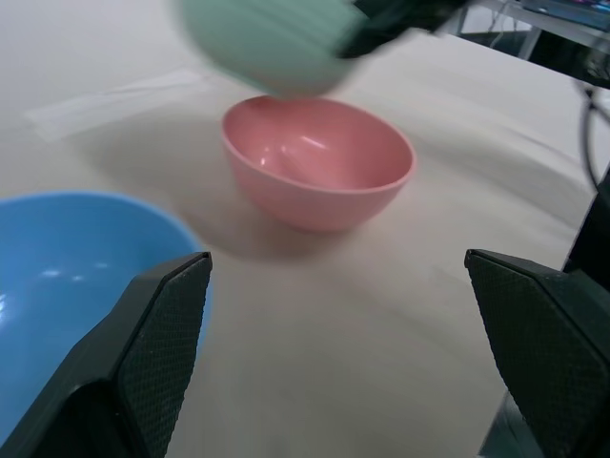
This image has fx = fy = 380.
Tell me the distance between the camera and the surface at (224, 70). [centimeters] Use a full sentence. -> The camera is separated from the surface at (224, 70) by 24.5 centimeters.
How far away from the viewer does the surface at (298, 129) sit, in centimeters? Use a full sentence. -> The range from the camera to the surface at (298, 129) is 31.9 centimeters.
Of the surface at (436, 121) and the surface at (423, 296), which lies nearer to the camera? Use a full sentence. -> Weighing the surface at (436, 121) against the surface at (423, 296) for camera distance, the nearer is the surface at (423, 296).
